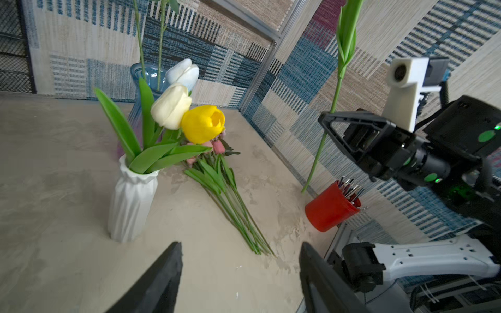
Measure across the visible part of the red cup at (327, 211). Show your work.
Real size ≈ 14.6 cm
Endpoints: (312, 224), (345, 197)
Apparent size = √((345 - 312)² + (224 - 197)²) = 43 px
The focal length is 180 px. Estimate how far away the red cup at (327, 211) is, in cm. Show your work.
Distance from the camera = focal length · real size / apparent size = 180 · 14.6 / 43 = 61.1 cm
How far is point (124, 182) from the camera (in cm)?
23.7
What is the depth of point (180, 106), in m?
0.17
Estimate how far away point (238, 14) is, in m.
0.62
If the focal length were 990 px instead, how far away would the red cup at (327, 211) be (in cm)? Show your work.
Distance from the camera = focal length · real size / apparent size = 990 · 14.6 / 43 = 336.1 cm
